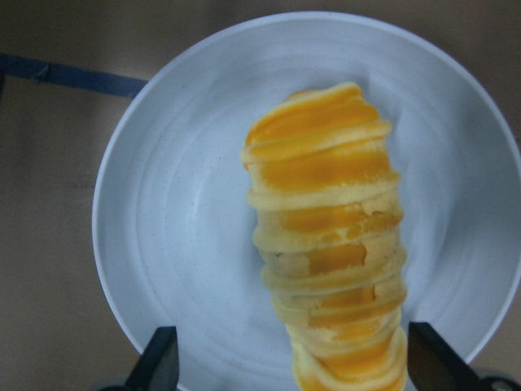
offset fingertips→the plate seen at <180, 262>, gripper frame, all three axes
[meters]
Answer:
left 0.056 m, then up 0.017 m, then forward 0.044 m
